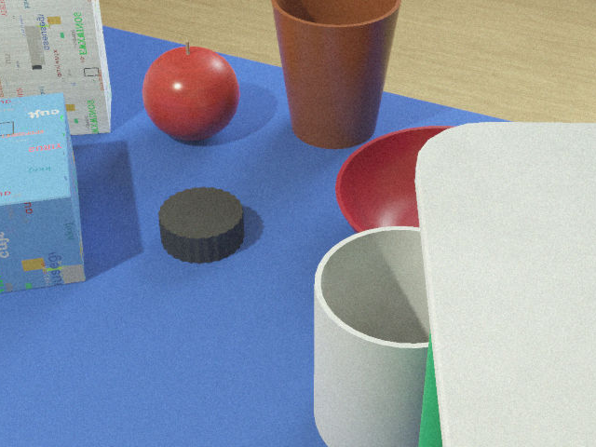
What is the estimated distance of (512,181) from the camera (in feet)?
1.151

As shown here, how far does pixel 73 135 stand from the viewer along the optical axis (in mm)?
789

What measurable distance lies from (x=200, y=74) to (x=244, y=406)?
265 millimetres

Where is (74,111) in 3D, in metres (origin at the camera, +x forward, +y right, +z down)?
(0.776, -0.163, -0.082)

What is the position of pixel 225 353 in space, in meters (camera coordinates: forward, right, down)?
(0.612, -0.042, 0.075)

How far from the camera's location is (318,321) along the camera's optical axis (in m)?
0.516

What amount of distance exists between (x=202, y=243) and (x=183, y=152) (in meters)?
0.127

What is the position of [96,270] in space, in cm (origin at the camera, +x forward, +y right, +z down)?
(67.0, -12.7, 3.0)

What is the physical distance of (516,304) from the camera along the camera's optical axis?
30.4 cm

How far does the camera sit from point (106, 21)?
229.1 centimetres

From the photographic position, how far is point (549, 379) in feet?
0.920

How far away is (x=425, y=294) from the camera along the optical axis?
574 millimetres

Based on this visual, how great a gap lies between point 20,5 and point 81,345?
9.80 inches

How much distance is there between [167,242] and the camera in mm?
675

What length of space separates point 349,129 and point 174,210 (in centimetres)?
15.3

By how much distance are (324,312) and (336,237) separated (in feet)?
0.634

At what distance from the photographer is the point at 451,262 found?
318mm
